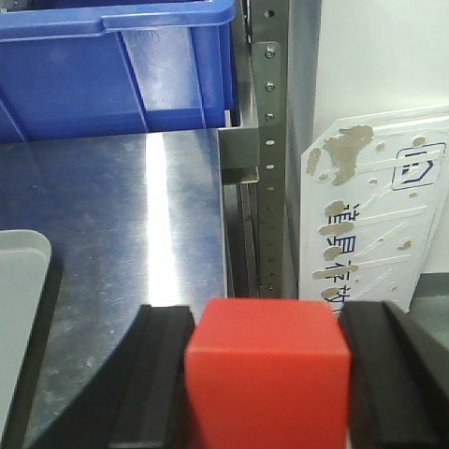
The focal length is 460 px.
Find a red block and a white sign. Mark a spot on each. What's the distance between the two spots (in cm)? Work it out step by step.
Red block: pixel (268, 360), depth ≈ 9.0 cm
White sign: pixel (379, 172), depth ≈ 85.8 cm
Gap in the image plane ≈ 23.0 cm
Depth gap = 85.8 − 9.0 = 76.8 cm
Straight-line distance = √(gap in the image plane² + depth gap²) = √(23.0² + 76.8²) = 80.2 cm
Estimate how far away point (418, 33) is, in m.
0.696
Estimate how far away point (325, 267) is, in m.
1.008
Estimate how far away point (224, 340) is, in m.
0.093
